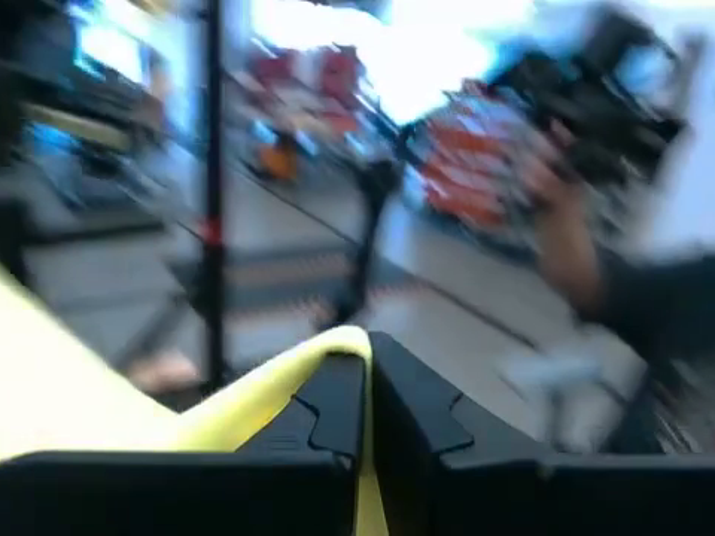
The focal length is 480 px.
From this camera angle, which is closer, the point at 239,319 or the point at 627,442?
the point at 627,442

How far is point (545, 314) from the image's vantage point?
2.84 m

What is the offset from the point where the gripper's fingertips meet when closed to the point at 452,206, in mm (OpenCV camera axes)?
(760, -523, 3895)

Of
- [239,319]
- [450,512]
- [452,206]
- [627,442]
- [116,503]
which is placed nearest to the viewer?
[116,503]

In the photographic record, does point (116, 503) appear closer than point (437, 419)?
Yes

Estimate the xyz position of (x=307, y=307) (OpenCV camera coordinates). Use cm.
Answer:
(-27.0, 21.0, 256.0)

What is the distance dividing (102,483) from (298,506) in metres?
0.01

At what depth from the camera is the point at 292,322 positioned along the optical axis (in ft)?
7.89

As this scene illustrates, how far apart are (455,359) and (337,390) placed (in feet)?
7.59

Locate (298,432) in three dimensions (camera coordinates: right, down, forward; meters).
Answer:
(-0.008, 0.021, 0.061)

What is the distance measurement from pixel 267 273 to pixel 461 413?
2.91 meters

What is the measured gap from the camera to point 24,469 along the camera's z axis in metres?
0.03

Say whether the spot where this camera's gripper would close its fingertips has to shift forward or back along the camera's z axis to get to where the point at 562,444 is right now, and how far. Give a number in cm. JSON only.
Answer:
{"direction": "forward", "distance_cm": 89.8}

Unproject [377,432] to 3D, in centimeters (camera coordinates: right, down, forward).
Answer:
(0.4, 3.0, 8.9)

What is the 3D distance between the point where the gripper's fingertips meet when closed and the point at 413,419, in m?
0.04

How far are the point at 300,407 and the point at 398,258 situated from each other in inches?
134.97

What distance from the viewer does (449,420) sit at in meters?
0.07

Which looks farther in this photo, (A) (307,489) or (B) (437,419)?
(B) (437,419)

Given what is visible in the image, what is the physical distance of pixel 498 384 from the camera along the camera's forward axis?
2143mm

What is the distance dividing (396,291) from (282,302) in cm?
75.4

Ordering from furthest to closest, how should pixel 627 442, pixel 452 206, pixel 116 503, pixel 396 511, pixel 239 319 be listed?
pixel 452 206
pixel 239 319
pixel 627 442
pixel 396 511
pixel 116 503

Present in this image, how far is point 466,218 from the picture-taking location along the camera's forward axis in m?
3.95

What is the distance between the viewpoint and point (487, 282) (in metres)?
3.22

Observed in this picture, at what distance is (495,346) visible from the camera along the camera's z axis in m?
2.46

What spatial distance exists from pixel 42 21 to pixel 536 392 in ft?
3.02

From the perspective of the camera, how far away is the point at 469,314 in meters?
2.76

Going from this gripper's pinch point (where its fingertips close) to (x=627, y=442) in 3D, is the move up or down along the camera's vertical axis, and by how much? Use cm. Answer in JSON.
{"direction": "down", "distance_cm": 26.6}
